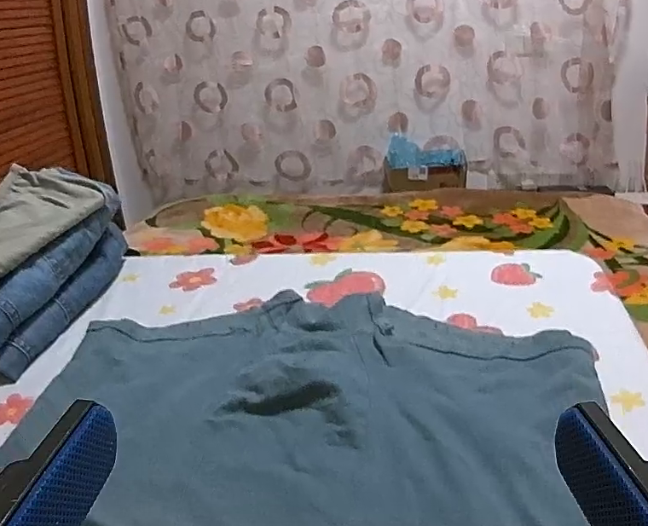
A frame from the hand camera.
estimated depth of pixel (72, 159) (meters)	1.40
estimated depth of pixel (135, 196) (meters)	2.49
estimated depth of pixel (376, 48) (meters)	2.06
estimated depth of pixel (62, 350) (meters)	0.38
estimated depth of pixel (569, 437) (meters)	0.10
estimated depth of pixel (84, 286) (meters)	0.43
